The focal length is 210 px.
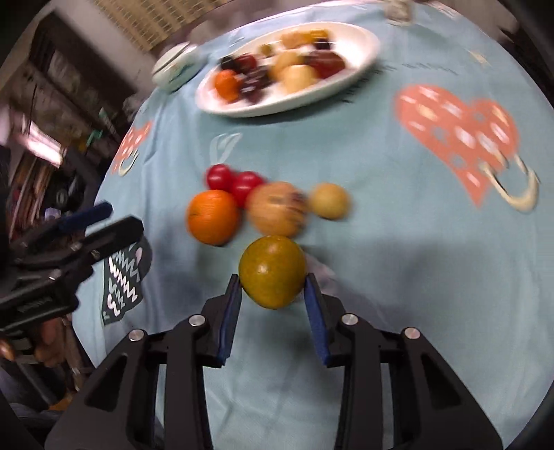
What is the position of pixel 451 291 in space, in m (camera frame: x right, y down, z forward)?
(0.120, 0.044, 0.102)

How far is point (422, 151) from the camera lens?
13.7cm

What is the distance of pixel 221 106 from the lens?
0.810 ft

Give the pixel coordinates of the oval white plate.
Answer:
(360, 55)

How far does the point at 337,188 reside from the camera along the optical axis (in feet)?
0.47

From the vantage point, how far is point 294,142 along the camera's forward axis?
0.19m

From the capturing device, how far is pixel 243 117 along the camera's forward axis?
22.9 cm

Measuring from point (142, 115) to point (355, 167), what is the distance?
0.52 metres

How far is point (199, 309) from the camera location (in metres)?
0.17

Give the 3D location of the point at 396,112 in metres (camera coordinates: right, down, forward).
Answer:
(0.116, -0.108, 0.156)

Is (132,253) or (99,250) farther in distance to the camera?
(132,253)

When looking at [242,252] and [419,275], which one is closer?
[419,275]

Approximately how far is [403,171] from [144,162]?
365 millimetres

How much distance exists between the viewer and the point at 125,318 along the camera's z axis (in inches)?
8.08

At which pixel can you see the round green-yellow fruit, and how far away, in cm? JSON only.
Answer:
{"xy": [273, 272], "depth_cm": 10.5}

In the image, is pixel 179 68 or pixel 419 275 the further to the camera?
pixel 179 68

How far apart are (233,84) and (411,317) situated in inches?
11.69

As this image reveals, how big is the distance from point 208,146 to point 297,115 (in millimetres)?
113

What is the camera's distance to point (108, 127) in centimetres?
118.6
